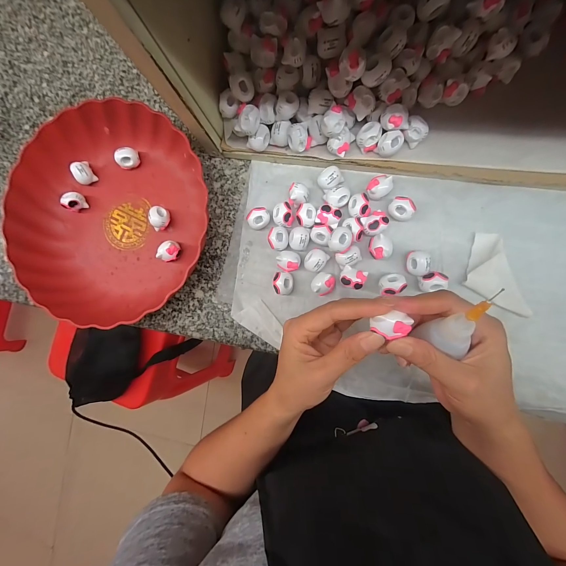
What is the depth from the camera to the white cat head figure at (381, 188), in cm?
26.8
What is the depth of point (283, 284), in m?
0.27
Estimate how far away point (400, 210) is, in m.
0.26
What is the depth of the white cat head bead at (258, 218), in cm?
28.8
